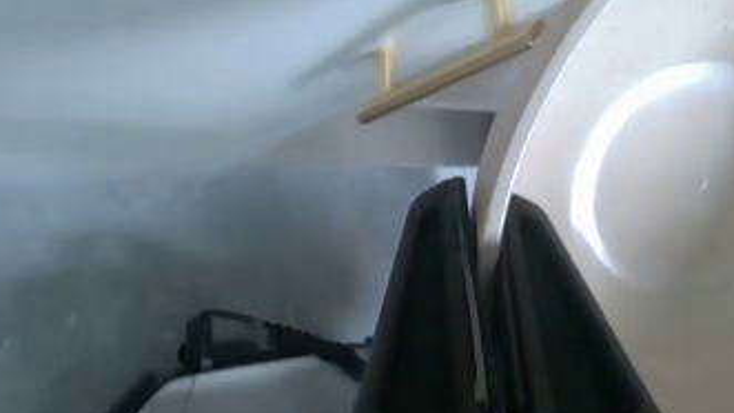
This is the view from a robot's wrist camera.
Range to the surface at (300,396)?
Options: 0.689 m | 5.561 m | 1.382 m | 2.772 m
0.689 m

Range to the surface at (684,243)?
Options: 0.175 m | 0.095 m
0.175 m

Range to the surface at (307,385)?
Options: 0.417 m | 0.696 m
0.696 m

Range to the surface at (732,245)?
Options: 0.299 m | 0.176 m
0.176 m

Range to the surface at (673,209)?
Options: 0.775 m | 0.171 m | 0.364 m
0.171 m

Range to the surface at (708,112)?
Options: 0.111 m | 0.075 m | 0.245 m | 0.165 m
0.165 m

